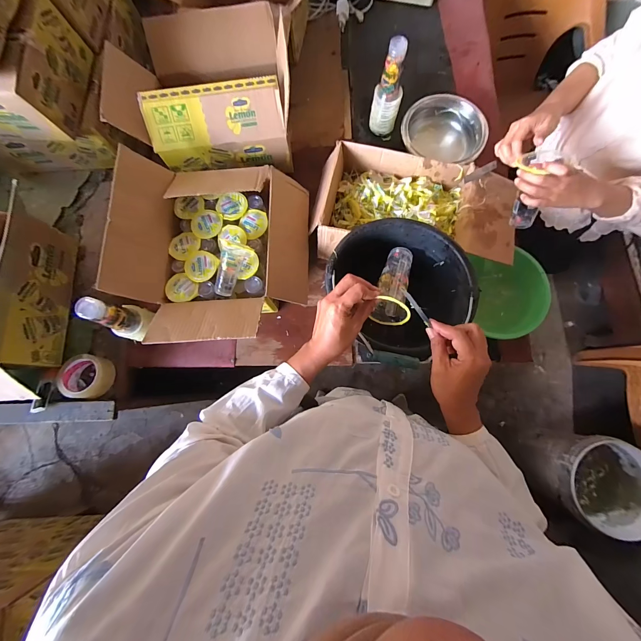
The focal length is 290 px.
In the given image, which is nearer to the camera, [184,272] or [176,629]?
[176,629]

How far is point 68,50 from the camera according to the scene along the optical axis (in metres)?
0.644

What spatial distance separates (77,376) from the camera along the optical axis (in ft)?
2.236

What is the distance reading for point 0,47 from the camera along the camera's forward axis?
0.544 m

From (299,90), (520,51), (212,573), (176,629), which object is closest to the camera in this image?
(176,629)

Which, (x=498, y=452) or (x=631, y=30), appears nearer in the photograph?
(x=498, y=452)

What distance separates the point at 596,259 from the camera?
136.8 centimetres

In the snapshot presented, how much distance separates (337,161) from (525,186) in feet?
1.354

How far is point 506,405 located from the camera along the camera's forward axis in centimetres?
135.4

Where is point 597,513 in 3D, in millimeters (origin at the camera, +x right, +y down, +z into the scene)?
(1026, 715, 1078)

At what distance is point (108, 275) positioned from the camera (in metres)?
0.583

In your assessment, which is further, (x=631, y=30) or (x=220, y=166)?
(x=220, y=166)

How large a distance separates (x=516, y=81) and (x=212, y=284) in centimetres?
156.6

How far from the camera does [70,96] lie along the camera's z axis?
661 millimetres

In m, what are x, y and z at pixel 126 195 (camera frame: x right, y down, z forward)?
(-0.413, -0.267, 0.621)

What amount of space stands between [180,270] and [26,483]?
55.61 inches

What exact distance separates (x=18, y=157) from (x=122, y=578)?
104.2 cm

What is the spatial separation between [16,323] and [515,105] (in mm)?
1906

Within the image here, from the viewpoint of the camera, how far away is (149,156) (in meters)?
0.829

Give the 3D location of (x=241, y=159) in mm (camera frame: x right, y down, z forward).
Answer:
(-211, -431, 777)

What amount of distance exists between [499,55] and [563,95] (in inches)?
39.76

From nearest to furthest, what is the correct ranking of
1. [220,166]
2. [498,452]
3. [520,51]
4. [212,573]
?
[212,573] < [498,452] < [220,166] < [520,51]

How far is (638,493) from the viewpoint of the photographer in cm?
104.0
